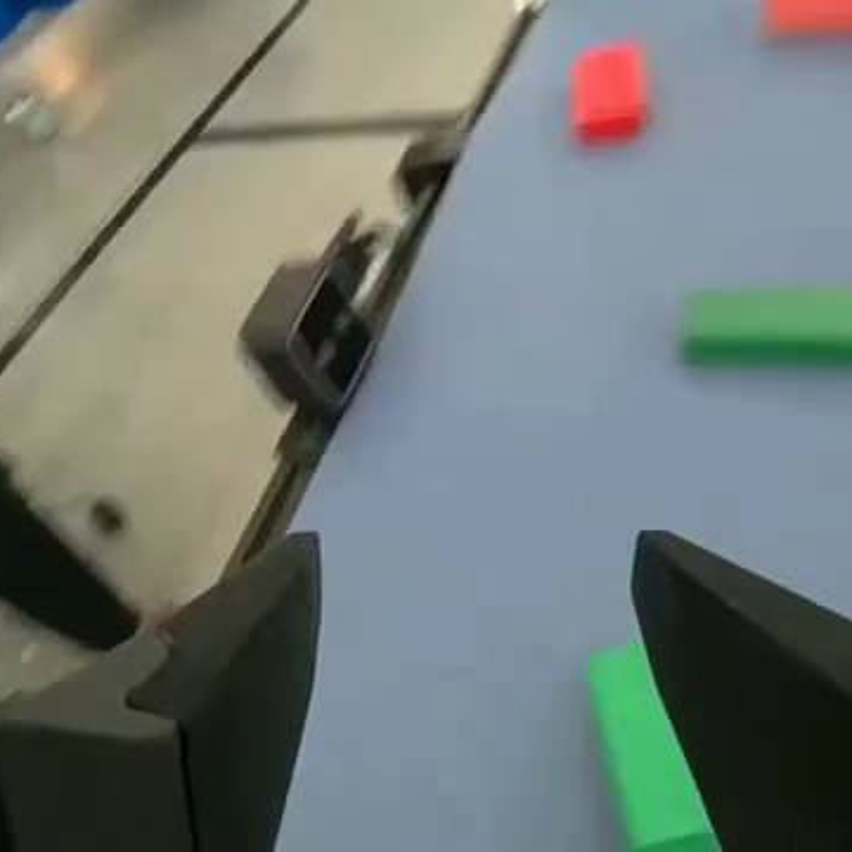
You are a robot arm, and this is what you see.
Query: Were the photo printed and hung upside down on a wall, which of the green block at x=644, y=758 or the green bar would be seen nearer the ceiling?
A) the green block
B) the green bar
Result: A)
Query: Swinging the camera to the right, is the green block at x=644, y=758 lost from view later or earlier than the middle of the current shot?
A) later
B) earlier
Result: A)
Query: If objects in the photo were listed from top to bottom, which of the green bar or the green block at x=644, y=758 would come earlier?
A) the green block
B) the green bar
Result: B)
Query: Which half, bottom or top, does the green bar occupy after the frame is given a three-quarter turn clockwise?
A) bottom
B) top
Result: B)
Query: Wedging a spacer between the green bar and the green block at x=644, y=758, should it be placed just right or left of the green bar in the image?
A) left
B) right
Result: A)
